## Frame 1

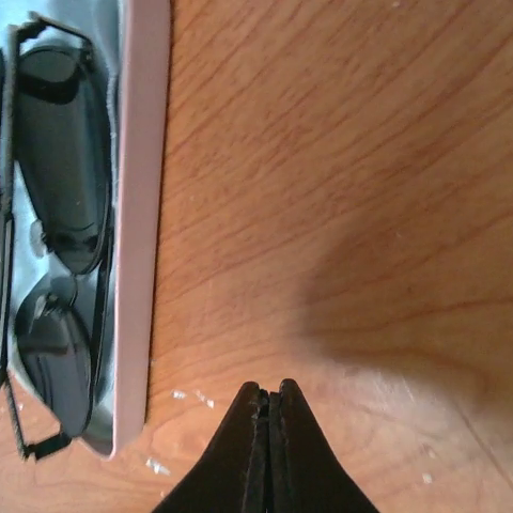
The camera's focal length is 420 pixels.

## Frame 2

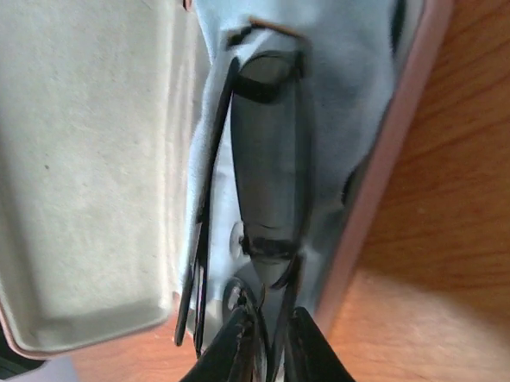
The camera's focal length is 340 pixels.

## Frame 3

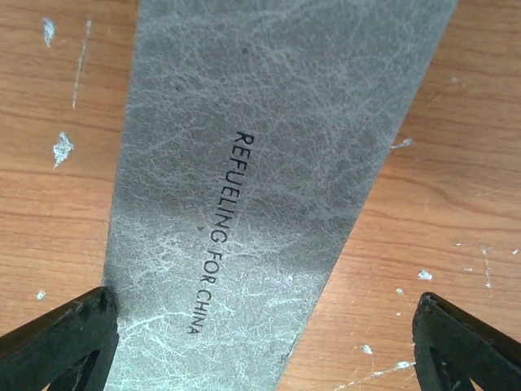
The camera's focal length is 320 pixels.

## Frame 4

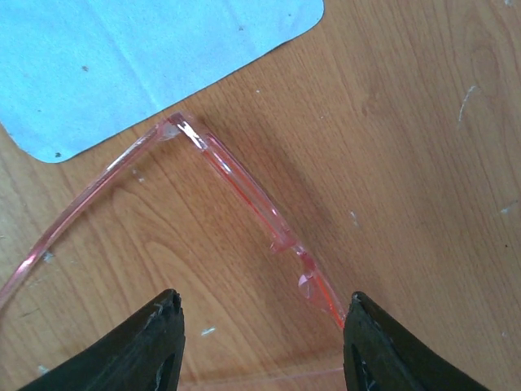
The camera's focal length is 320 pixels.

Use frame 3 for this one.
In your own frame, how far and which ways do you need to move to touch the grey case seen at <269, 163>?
0.1 cm right / 4.3 cm up / 0.4 cm forward
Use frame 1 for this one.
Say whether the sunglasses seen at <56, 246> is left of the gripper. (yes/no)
yes
